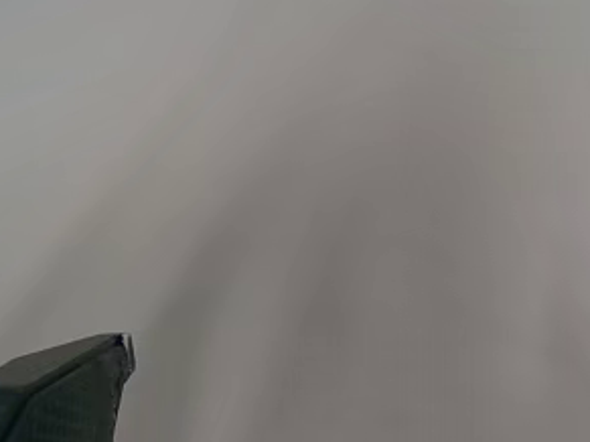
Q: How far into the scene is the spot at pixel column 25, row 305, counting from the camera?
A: 16.7 cm
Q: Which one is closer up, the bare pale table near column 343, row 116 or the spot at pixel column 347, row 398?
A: the spot at pixel column 347, row 398
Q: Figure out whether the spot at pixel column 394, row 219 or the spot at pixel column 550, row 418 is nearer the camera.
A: the spot at pixel column 550, row 418
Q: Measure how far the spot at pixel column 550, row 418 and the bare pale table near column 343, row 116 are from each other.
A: 9.6 cm
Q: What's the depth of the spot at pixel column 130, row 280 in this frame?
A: 17.2 cm
